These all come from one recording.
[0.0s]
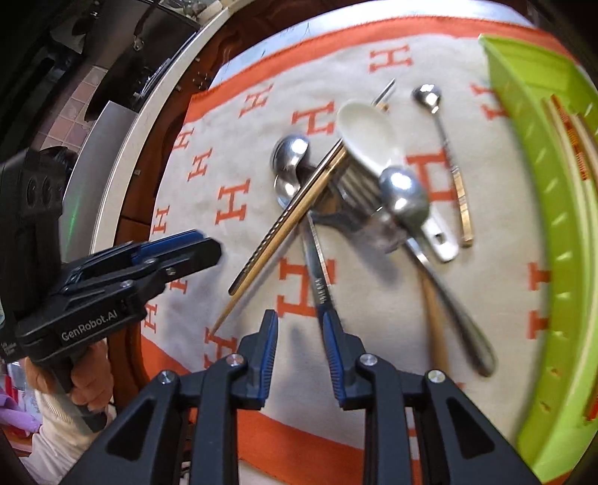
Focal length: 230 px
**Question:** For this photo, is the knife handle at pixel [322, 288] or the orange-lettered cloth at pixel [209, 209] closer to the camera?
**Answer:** knife handle

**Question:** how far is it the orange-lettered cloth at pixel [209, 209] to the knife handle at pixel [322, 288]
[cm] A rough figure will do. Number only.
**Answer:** 16

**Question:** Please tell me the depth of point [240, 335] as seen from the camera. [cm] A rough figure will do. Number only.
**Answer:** 18

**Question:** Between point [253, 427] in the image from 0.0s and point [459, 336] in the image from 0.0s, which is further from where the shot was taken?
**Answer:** point [253, 427] in the image from 0.0s

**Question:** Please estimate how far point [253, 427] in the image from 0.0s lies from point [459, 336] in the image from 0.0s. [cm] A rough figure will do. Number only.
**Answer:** 17

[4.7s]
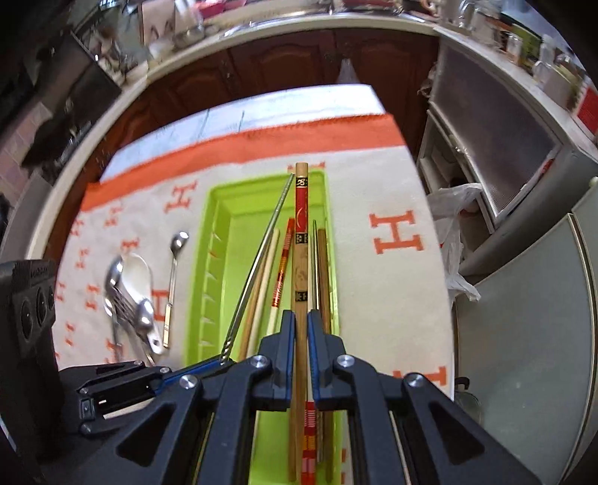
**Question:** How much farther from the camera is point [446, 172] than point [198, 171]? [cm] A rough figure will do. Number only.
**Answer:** 42

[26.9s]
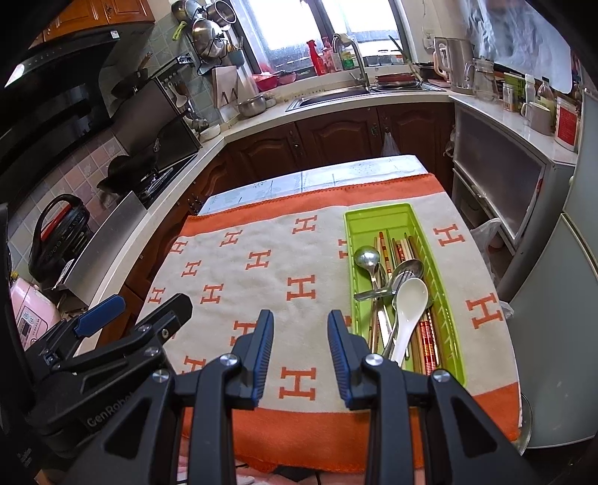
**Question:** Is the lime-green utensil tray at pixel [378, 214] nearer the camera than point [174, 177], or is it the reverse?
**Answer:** lime-green utensil tray at pixel [378, 214]

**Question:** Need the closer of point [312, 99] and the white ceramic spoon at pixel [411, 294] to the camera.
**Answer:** white ceramic spoon at pixel [411, 294]

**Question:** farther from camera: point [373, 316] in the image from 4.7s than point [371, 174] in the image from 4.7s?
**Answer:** no

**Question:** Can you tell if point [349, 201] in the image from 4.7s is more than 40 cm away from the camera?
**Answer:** no

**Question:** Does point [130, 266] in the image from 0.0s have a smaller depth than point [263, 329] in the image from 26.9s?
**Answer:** no

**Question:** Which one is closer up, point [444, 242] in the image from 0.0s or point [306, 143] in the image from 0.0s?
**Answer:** point [444, 242] in the image from 0.0s

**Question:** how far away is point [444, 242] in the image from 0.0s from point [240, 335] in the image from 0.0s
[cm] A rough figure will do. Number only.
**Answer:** 16

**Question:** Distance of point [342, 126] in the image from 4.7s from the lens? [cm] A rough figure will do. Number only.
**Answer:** 27

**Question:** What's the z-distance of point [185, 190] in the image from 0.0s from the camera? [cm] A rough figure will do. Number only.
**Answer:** 27

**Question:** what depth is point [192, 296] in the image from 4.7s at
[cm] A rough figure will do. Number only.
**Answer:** 17

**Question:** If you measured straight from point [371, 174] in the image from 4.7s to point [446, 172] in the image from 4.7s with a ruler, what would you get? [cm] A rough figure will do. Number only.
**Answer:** 72

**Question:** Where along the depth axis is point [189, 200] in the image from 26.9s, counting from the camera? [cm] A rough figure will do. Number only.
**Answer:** 71

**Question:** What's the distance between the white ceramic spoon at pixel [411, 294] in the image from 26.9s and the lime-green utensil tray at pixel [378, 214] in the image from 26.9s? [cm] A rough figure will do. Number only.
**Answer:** 16

